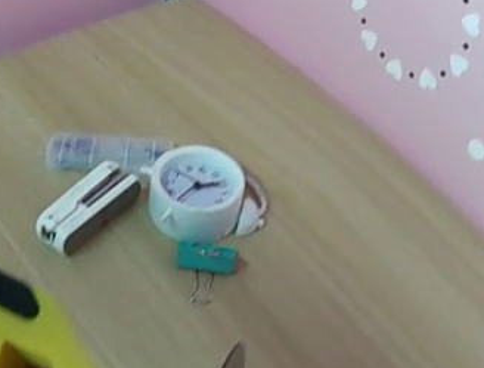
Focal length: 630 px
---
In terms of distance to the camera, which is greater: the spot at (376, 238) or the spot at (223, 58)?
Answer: spot at (223, 58)
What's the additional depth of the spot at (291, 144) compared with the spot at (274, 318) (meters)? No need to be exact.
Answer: 0.16
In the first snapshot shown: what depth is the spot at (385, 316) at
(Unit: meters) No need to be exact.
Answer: 0.55
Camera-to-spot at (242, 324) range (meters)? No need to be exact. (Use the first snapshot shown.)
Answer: 0.52
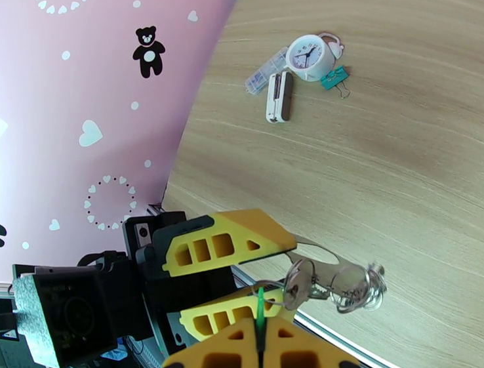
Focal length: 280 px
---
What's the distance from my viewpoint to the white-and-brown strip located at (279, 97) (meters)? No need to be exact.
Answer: 0.51
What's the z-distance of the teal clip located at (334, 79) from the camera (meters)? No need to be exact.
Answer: 0.45
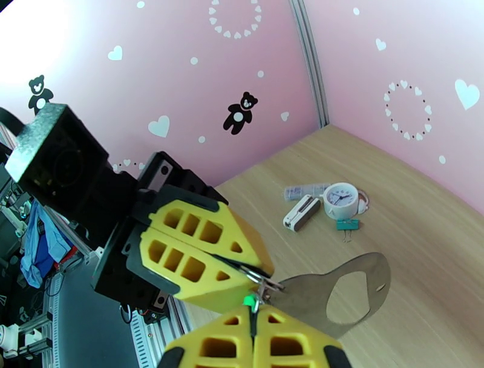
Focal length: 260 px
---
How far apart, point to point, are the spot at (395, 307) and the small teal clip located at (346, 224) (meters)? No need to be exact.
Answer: 0.23
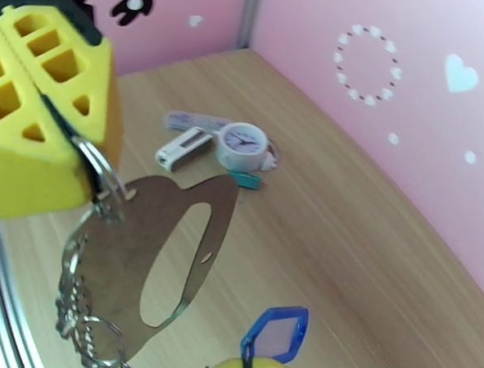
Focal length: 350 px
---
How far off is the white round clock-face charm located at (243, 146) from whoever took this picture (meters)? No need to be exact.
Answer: 0.60
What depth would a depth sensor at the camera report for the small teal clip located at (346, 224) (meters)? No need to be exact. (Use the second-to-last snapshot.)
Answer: 0.54
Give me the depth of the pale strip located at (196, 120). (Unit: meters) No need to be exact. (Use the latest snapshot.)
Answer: 0.65
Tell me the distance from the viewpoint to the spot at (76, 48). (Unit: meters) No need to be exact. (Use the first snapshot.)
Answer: 0.76
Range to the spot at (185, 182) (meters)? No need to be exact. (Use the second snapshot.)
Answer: 0.70
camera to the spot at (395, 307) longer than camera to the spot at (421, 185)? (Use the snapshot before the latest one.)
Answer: No.
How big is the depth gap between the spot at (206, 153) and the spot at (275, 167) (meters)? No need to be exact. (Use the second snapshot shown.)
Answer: 0.14
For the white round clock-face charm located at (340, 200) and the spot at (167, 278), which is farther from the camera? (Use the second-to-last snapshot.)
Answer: white round clock-face charm located at (340, 200)
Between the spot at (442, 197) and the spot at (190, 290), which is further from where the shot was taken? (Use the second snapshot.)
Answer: spot at (442, 197)
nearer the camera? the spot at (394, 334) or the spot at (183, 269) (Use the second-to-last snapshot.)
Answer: spot at (183, 269)
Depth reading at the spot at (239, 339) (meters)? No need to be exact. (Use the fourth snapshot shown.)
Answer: 0.42
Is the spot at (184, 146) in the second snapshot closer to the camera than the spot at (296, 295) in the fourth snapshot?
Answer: No.
